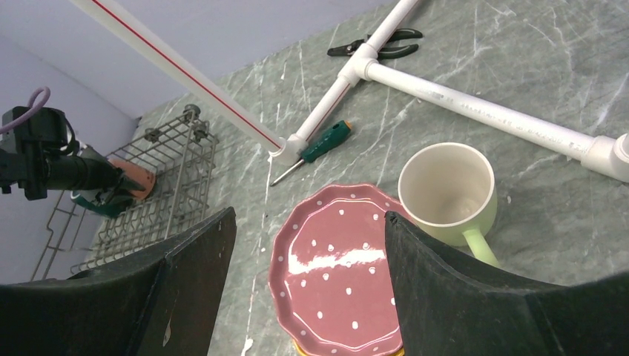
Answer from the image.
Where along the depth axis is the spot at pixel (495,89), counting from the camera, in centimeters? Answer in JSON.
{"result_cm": 41.0}
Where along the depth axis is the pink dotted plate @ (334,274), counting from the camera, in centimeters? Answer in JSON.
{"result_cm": 37.3}
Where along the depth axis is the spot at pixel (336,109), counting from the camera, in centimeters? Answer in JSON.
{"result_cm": 53.5}
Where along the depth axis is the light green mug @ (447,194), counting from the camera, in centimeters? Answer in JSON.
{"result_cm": 36.4}
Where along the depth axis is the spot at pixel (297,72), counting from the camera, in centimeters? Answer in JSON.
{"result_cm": 63.6}
